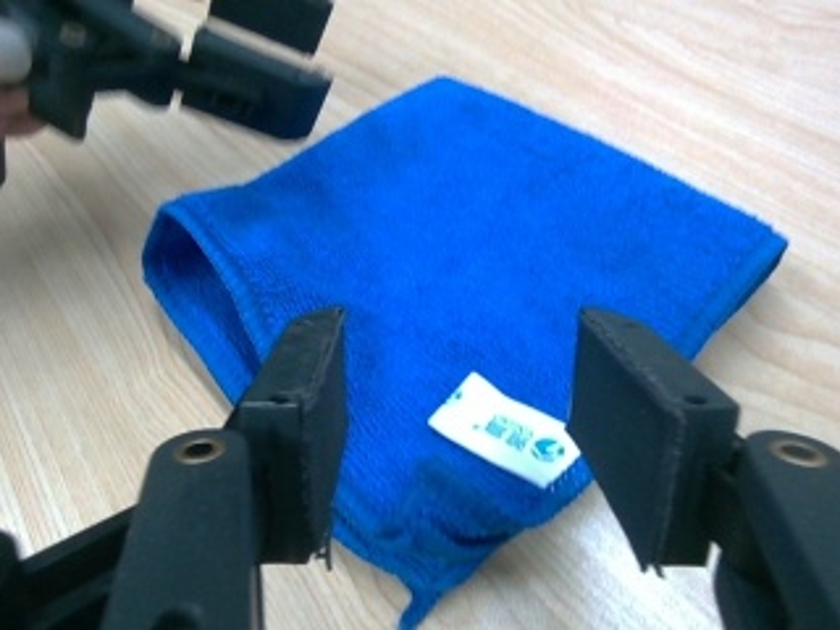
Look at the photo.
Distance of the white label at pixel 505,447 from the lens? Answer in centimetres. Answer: ~13.9 cm.
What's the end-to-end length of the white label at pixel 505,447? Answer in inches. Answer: ~1.3 in.
